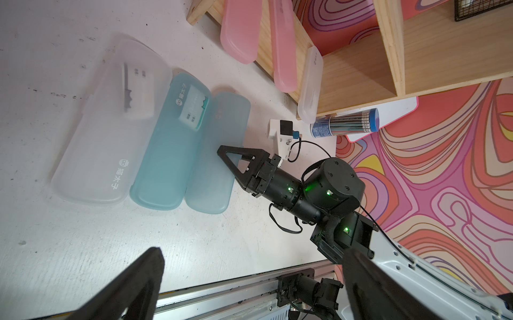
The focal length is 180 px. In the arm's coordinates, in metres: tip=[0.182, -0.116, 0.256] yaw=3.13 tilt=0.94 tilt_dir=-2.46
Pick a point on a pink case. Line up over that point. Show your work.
Pink case: at (243, 11)
Spot straight below the gripper: (138, 204)
Error right in the image: about 0.128 m
Error up in the image: about 0.312 m
Image right, in the arm's axes = (cos(yaw), sin(yaw)) = (cos(3.13), sin(3.13)) = (-1.000, 0.012)
Image up, in the arm's axes = (-sin(yaw), cos(yaw)) = (-0.012, -1.000)
Move = error right * image right + error up * image up = 0.128 * (-1.000, 0.012) + 0.312 * (-0.012, -1.000) = (-0.132, -0.310) m
New position = tip + move = (0.182, -0.116) + (-0.132, -0.310) = (0.050, -0.426) m
Length of the move = sqrt((-0.132)^2 + (-0.310)^2) = 0.337 m
Already lined up (within 0.02 m)? 0.337 >= 0.02, so no
